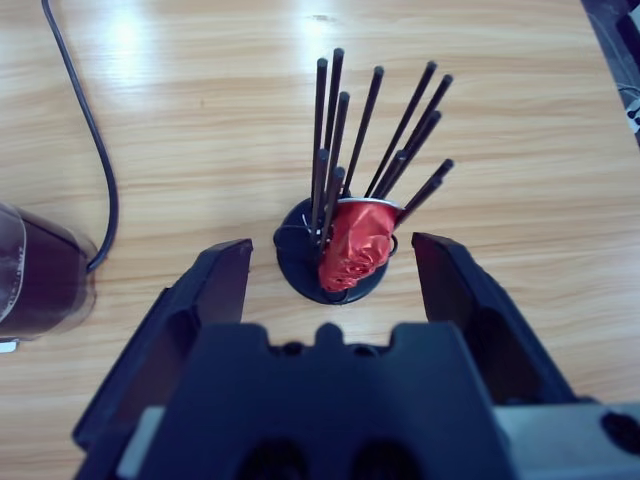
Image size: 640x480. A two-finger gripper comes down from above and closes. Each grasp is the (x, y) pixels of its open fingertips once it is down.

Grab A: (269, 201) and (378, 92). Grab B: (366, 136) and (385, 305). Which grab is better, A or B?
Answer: A

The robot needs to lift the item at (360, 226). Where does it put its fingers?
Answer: [[274, 196], [451, 217]]

